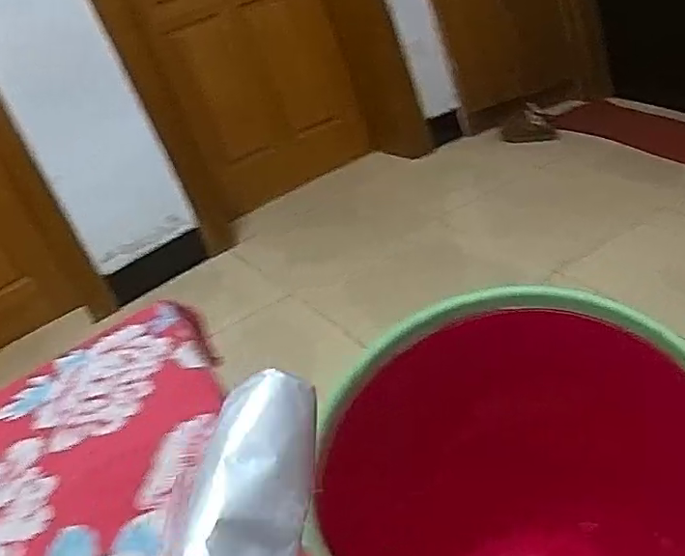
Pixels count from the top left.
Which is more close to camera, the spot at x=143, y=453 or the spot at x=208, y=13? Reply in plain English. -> Looks like the spot at x=143, y=453.
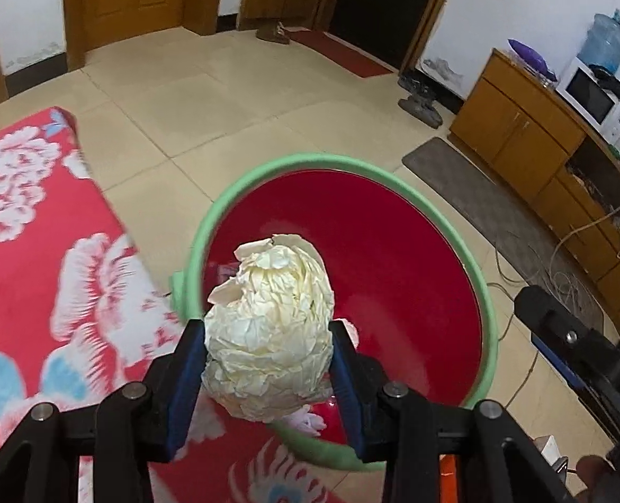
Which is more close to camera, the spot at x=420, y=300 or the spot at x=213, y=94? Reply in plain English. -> Looks like the spot at x=420, y=300.
